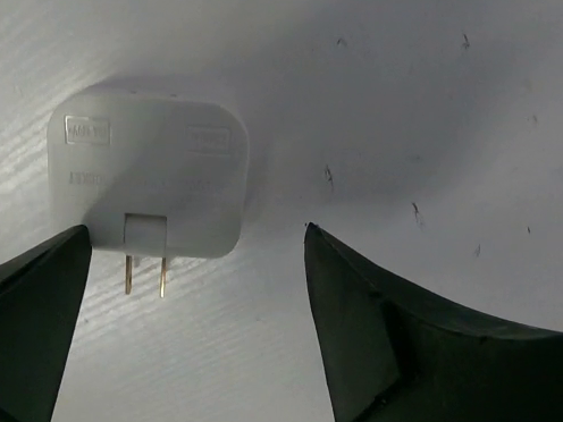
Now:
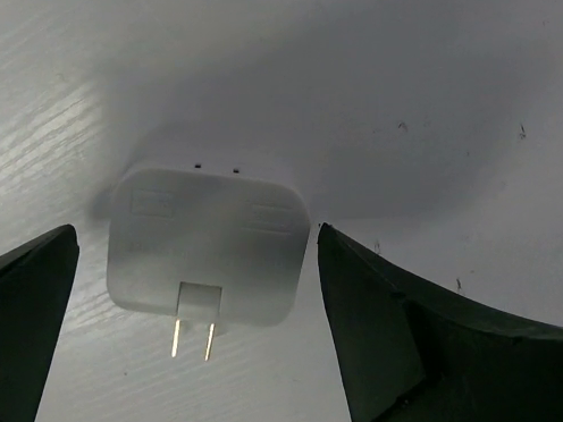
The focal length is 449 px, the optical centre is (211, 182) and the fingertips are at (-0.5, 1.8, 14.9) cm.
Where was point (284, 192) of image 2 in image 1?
[219, 112]
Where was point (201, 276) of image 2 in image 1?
[145, 205]
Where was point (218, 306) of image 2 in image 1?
[165, 238]
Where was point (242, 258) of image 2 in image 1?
[184, 184]
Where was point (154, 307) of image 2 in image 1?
[102, 243]
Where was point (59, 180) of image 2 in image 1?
out of view
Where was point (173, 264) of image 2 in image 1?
[115, 195]
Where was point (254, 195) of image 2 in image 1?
[189, 117]
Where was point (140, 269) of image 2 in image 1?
[82, 202]
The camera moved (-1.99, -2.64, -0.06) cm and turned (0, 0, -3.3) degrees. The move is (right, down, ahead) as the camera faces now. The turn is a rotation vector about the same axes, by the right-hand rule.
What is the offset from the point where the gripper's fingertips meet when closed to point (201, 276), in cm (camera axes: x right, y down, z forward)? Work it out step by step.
In image 1: (145, 205)
Lens distortion: small
Corrected for the turn = (145, 205) rotated by (0, 0, 3.3) degrees = (144, 201)
Parallax in y = 201 - 276 = -75 px
Pixels from centre = 201 - 182 = 19 px
Depth = (focal length * move down - pixels from centre * move ahead) / parallax = (449 * (-2.64) - 19 * (-0.06)) / (-75) = (-1185.36 - (-1.14)) / (-75) = -1184.22 / (-75) = 15.8 cm
Right of the camera = (x - centre x) * depth / focal length = (201 - 211) * 15.8 / 449 = -0.4 cm
Down from the camera = (y - centre y) * depth / focal length = (276 - 182) * 15.8 / 449 = 3.3 cm
Offset = (right, down, depth) - fingertips = (-0.4, 3.3, 15.8) - (-0.5, 1.8, 14.9) = (0.1, 1.5, 0.9) cm
Between the fingers? maybe
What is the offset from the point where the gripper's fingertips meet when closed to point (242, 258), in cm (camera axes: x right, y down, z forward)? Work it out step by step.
In image 1: (184, 184)
Lens distortion: small
Corrected for the turn = (184, 184) rotated by (0, 0, 3.3) degrees = (184, 182)
Parallax in y = 182 - 258 = -76 px
Pixels from centre = 182 - 182 = 0 px
Depth = (focal length * move down - pixels from centre * move ahead) / parallax = (449 * (-2.64) - 0 * (-0.06)) / (-76) = (-1185.36 - 0) / (-76) = -1185.36 / (-76) = 15.6 cm
Right of the camera = (x - centre x) * depth / focal length = (242 - 211) * 15.6 / 449 = 1.1 cm
Down from the camera = (y - centre y) * depth / focal length = (258 - 182) * 15.6 / 449 = 2.6 cm
Offset = (right, down, depth) - fingertips = (1.1, 2.6, 15.6) - (-0.5, 1.8, 14.9) = (1.6, 0.8, 0.7) cm
Between the fingers? maybe
